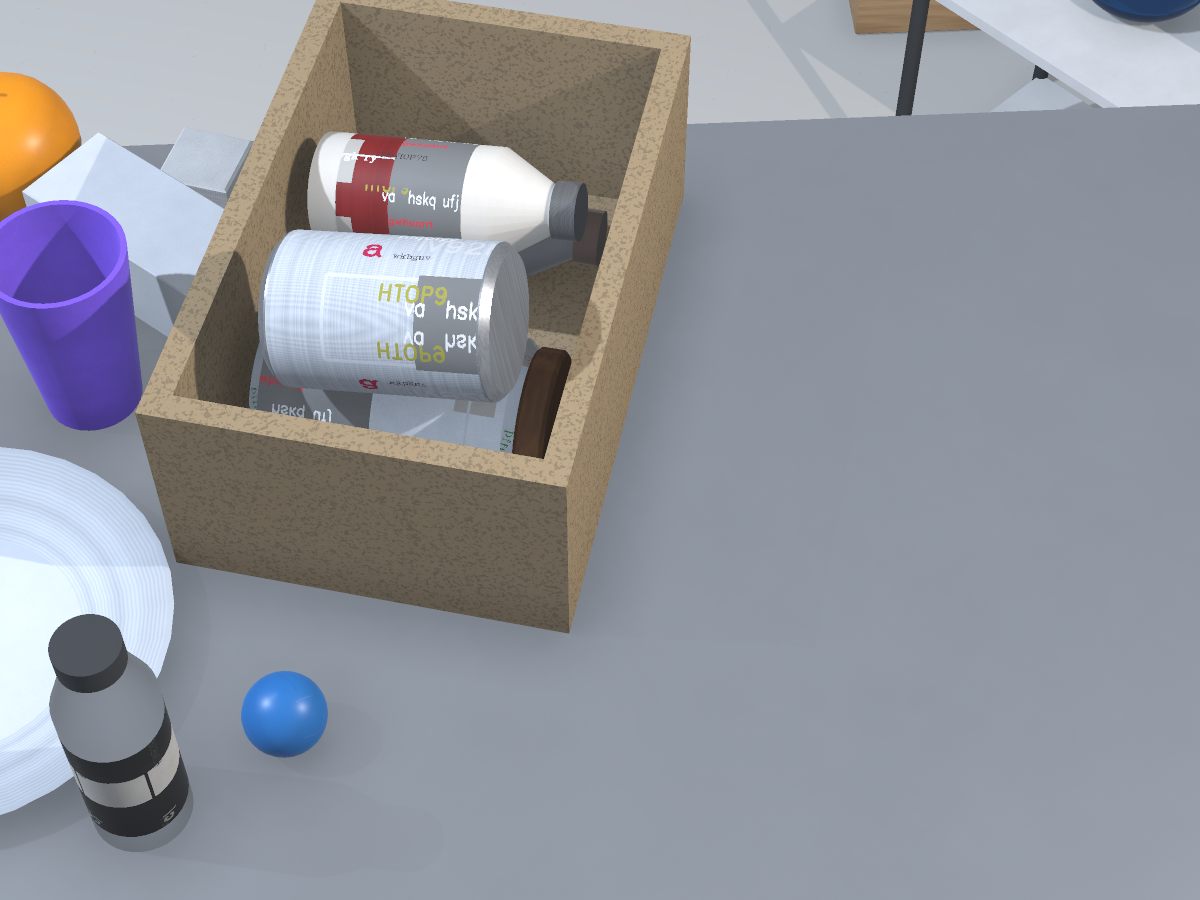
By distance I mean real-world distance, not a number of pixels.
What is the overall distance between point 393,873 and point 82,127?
5.783 feet

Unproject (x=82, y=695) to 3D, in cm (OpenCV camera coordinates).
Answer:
(-21.2, 10.1, 87.7)

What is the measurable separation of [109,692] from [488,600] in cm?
21.3

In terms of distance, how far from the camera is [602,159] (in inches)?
46.78

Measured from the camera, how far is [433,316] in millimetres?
953

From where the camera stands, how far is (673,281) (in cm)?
117.7

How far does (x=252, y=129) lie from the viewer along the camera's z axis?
254.3cm

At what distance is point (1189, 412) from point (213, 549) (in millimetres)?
508

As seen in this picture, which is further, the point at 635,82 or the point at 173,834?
the point at 635,82

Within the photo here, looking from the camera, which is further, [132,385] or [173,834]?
[132,385]

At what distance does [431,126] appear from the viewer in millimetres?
1196

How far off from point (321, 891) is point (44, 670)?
0.18m

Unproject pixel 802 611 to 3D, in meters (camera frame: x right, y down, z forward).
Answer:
(0.099, 0.079, 1.047)

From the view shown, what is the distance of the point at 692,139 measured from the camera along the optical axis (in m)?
1.24

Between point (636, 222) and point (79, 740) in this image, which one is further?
point (636, 222)

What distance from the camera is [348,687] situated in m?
1.02

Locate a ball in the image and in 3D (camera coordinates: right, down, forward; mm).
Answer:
(284, 714), at (-143, 120, 969)

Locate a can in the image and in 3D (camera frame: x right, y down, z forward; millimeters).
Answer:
[394,314], at (-92, -61, 957)

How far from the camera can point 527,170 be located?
1.08m
